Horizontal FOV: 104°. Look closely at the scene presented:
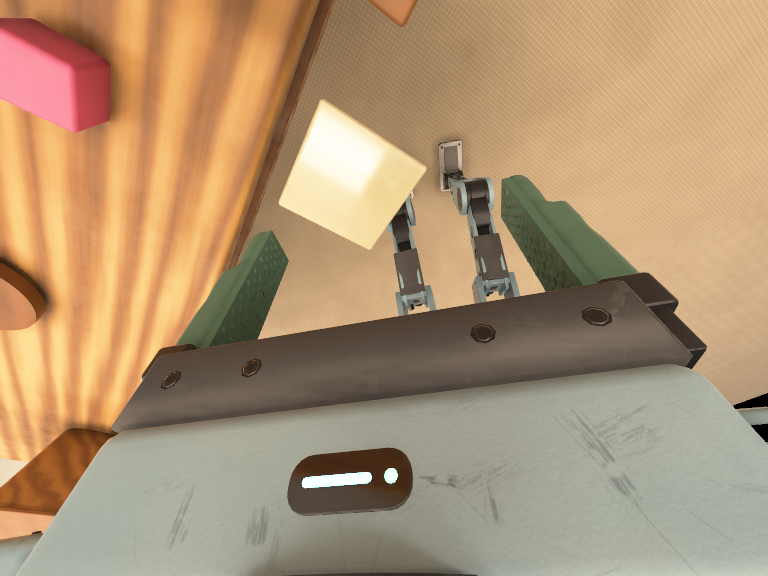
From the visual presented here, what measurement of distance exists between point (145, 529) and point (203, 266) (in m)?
0.45

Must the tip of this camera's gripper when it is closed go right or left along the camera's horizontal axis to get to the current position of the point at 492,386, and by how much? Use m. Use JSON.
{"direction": "right", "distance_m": 0.018}

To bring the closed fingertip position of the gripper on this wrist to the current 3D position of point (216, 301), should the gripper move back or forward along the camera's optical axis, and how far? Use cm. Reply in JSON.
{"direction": "back", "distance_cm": 3.6}

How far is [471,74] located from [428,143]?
25.7cm

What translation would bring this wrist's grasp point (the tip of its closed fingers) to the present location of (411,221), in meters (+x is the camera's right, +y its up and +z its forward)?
(0.079, 0.159, 0.717)

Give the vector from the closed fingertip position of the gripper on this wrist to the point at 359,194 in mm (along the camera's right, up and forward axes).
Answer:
(-29, 78, 205)

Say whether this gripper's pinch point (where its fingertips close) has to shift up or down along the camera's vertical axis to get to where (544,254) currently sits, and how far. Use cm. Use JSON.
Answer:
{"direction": "down", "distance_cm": 2.1}

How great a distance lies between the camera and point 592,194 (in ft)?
4.36

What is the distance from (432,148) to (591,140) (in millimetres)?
621

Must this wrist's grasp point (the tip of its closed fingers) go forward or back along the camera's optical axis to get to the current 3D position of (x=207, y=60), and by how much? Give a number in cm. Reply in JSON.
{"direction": "forward", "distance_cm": 12.9}

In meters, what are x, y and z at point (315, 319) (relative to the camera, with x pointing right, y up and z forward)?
(-0.422, -0.194, 1.860)

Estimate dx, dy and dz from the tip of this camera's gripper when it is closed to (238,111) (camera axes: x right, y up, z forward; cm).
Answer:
(-14.8, 14.7, 15.6)

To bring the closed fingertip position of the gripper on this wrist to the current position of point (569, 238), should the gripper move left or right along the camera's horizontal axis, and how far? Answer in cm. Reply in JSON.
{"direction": "right", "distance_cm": 5.7}

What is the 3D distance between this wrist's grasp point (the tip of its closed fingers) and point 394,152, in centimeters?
20.8

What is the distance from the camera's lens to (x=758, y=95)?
1.08m

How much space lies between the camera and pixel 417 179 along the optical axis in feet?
1.13

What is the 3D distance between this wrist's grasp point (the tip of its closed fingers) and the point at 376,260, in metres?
1.42

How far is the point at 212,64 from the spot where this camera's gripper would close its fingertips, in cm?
27.1

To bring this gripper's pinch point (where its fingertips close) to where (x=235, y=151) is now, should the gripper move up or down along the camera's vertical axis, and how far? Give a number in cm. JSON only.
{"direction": "up", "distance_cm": 11.8}

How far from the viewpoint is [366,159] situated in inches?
12.93
